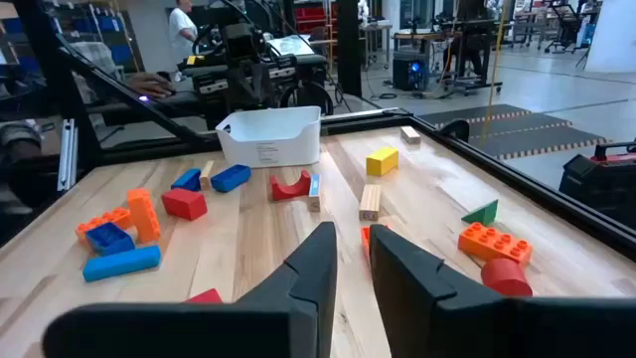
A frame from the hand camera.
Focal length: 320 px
Question: For a person facing the camera, which one is on their right, the red block at (184, 202) or the long orange brick at (489, 244)?
Answer: the red block

Question: Of the long orange brick at (489, 244) and the red block at (184, 202), how many sit further left in the photo than the red block at (184, 202): one or none?
Answer: none

